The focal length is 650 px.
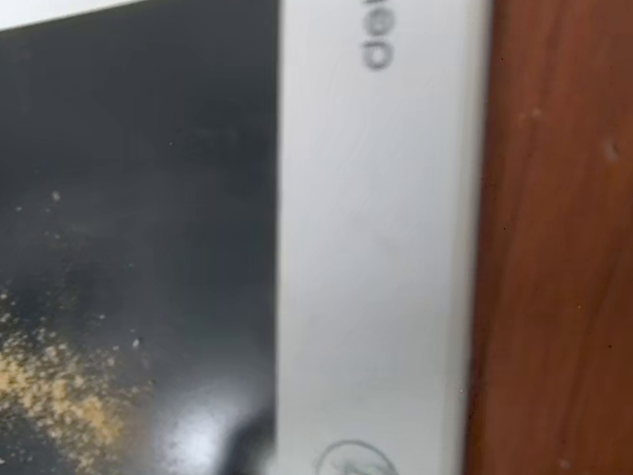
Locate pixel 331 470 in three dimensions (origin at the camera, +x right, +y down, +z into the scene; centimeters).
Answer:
(0.2, 3.4, 9.9)

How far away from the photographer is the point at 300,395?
100 mm

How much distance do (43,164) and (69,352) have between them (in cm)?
3.4

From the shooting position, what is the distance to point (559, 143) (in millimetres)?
86

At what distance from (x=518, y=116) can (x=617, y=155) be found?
12mm

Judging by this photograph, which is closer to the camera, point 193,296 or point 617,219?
point 617,219

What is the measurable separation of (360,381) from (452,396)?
13mm

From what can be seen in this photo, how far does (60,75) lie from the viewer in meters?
0.116

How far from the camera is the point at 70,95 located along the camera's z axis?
11.5 centimetres

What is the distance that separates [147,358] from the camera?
11.1 cm

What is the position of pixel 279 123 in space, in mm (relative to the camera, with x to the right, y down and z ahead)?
(-6, -15, 99)

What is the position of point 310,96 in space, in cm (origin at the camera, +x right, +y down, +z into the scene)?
(-0.2, -1.8, 9.7)

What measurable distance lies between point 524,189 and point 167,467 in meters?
0.072

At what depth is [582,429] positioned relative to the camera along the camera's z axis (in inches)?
3.39

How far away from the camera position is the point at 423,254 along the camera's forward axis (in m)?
0.091

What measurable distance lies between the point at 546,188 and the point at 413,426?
34 millimetres

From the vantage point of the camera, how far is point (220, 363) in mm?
105

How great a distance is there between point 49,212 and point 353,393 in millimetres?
65

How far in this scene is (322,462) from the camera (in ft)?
0.327
